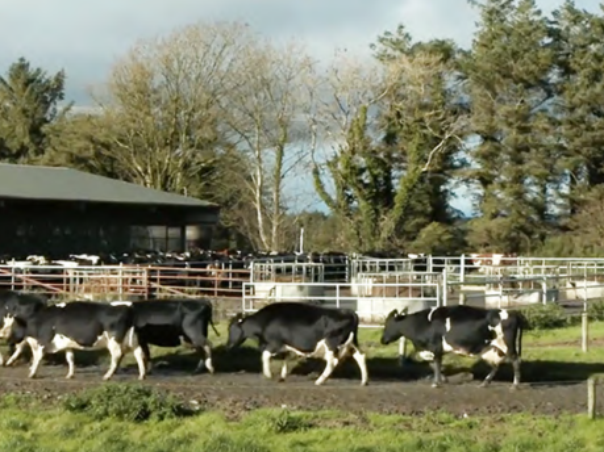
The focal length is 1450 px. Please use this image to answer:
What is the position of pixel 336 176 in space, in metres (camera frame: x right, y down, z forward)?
(1.42, -2.08, 61.43)

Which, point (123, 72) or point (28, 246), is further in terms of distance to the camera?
point (123, 72)

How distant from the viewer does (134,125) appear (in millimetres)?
63750

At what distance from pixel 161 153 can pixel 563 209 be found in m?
17.4

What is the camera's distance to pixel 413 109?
6148cm

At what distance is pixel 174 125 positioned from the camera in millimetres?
63598

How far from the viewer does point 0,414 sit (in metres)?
16.3

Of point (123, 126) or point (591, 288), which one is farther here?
point (123, 126)

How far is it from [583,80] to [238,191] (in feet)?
52.0

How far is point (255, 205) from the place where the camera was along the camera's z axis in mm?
62902

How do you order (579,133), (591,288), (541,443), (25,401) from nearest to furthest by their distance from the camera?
(541,443)
(25,401)
(591,288)
(579,133)

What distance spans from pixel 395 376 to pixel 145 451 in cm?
707

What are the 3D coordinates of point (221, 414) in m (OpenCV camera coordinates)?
(-0.90, 2.11, 16.20)

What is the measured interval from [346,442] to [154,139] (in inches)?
1984

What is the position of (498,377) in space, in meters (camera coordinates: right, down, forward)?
(2.71, 2.12, 20.68)

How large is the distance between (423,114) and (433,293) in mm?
30237

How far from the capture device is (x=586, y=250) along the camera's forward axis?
5695cm

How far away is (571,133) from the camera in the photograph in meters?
59.6

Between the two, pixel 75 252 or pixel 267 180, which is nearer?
pixel 75 252

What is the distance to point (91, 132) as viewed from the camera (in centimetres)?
6540

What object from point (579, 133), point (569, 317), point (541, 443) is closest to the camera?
point (541, 443)

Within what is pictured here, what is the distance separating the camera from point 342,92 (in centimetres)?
6019

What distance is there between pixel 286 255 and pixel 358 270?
2433 mm
